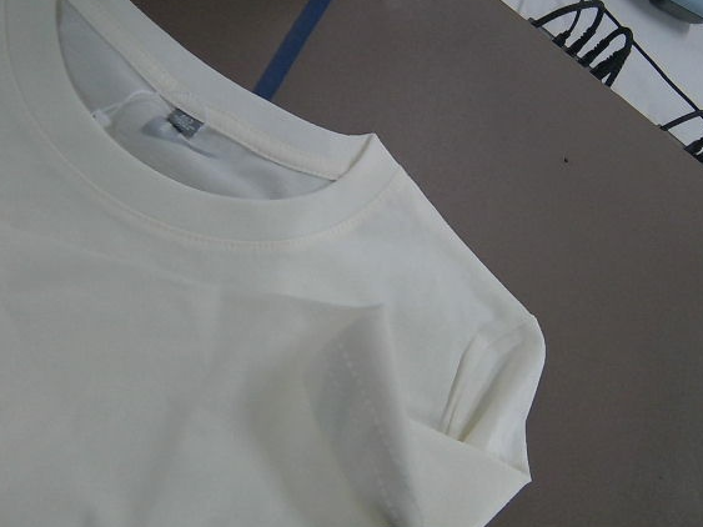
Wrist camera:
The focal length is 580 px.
- Given pixel <101, 170> and pixel <631, 314>, return the one farther from the camera. Answer in JSON.
- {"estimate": "pixel <631, 314>"}
- Compared to pixel <353, 75>, how much farther from the lens is pixel <648, 272> (centimeters)? Answer in JSON.
- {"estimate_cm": 7}
